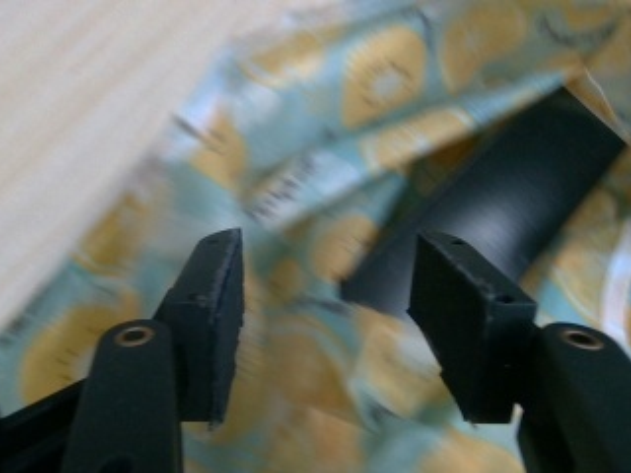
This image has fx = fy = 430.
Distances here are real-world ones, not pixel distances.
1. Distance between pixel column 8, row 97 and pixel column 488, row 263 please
23cm
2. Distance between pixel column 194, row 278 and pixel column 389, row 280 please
11cm
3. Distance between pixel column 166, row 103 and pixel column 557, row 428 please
22cm
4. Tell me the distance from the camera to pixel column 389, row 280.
18cm
